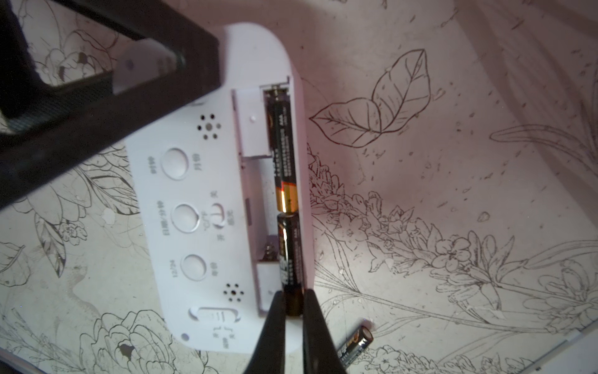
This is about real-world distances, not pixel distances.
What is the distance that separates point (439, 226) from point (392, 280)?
4.3cm

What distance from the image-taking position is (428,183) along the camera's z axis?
12.2 centimetres

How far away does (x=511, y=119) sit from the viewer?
0.11 metres

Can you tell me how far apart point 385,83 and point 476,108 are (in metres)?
0.05

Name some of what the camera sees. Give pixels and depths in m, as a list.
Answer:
- held battery (291,259): 0.093 m
- seated battery (283,146): 0.085 m
- loose battery (354,344): 0.141 m
- alarm (194,194): 0.090 m

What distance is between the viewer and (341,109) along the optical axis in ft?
0.39

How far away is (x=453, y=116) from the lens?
113 millimetres

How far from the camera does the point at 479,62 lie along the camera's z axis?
10.7cm

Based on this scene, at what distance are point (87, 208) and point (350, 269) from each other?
19.5 centimetres

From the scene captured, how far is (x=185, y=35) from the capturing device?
63 millimetres

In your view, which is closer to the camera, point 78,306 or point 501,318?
point 501,318

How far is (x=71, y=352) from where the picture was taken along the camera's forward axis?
0.19 metres

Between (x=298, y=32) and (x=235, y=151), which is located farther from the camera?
(x=298, y=32)

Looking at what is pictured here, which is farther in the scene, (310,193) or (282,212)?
(310,193)

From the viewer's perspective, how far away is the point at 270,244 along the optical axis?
0.10 m

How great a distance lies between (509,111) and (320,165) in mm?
102

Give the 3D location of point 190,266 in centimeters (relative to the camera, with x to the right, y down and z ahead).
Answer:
(-4.8, 3.7, 9.9)

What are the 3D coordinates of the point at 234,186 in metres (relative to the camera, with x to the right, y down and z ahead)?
(-0.024, 0.001, 0.087)
